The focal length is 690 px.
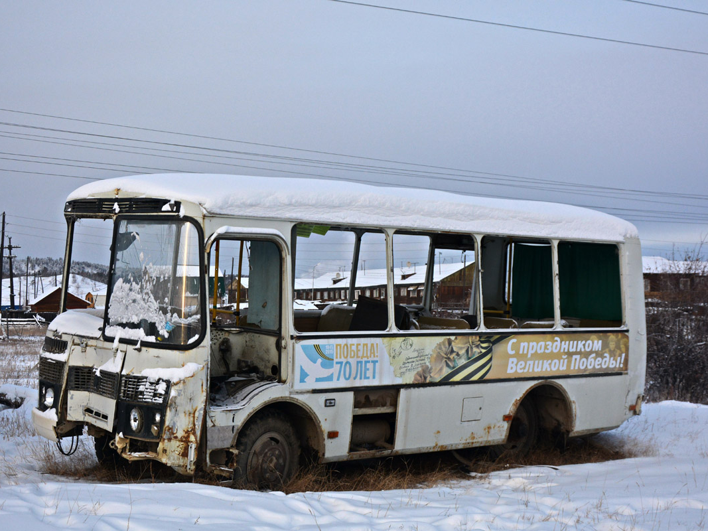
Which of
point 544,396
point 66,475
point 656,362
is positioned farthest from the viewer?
point 656,362

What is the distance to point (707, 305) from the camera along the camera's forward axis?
54.0 ft

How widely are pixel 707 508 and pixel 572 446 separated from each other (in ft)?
10.5

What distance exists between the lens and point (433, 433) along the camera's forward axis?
716cm

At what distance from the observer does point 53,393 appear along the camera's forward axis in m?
6.31

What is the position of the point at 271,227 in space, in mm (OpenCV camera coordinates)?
(-729, -332, 6089)

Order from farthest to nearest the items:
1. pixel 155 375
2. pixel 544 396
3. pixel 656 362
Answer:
pixel 656 362
pixel 544 396
pixel 155 375

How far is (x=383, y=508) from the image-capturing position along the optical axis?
18.3 ft

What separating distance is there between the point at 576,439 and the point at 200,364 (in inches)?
233

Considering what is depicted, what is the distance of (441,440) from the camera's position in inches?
285

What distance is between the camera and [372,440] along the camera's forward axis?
6.87 metres

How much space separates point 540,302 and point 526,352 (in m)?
2.30

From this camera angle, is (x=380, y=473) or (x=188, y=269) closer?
(x=188, y=269)

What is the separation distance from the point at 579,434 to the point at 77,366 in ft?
19.2

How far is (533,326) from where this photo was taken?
860 centimetres

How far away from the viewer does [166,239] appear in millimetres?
5787

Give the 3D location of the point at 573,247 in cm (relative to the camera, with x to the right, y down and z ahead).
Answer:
(306, -25, 969)

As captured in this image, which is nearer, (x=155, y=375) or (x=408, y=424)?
(x=155, y=375)

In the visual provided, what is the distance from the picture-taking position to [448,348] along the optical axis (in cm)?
725

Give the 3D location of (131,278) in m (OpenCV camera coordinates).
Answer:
(-1.93, 0.11, 5.94)

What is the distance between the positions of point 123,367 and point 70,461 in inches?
77.2

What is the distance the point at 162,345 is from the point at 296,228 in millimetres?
1660

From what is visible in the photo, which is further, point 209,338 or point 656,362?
point 656,362
